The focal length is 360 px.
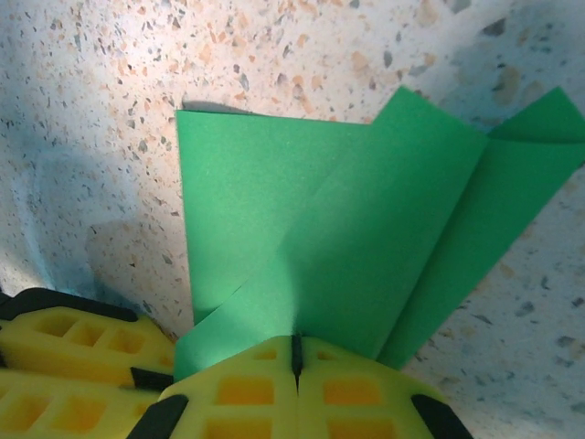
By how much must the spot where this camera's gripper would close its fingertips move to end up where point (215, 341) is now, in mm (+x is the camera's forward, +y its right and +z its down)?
(16, -25, 2)

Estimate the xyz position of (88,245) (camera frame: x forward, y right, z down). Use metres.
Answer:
(0.136, -0.079, 0.009)

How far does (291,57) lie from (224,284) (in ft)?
0.202

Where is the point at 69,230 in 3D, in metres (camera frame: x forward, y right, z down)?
(0.140, -0.089, 0.003)

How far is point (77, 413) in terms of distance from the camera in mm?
91

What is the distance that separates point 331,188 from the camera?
0.241 feet

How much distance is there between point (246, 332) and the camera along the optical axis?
0.101 m

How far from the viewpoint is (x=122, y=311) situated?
0.126 meters

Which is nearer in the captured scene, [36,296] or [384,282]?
[384,282]

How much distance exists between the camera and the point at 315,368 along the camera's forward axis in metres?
0.072

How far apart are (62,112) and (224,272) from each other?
0.257 ft

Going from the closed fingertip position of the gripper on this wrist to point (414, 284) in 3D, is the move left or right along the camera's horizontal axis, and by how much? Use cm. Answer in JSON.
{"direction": "right", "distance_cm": 2.2}

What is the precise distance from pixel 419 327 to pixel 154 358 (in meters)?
0.082

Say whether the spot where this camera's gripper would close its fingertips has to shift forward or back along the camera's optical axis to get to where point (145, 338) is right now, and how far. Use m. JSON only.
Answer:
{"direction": "forward", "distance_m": 0.025}

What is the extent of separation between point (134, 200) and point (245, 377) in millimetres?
69

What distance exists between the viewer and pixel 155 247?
0.113m

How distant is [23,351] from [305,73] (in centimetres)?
10.8

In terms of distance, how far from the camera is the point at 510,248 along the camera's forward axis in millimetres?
61

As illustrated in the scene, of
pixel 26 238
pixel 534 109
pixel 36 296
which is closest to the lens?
pixel 534 109

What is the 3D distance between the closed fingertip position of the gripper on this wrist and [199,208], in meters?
0.047

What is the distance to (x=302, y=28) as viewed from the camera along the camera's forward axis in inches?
2.67

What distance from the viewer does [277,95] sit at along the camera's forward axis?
7.5 centimetres

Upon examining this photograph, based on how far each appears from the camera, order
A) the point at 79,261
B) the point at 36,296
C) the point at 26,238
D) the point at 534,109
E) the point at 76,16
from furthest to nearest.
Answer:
the point at 26,238
the point at 79,261
the point at 36,296
the point at 76,16
the point at 534,109

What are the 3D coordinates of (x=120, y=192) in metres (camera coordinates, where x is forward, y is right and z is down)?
(0.114, -0.056, -0.010)

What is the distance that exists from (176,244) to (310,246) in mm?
48

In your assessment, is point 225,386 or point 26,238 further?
point 26,238
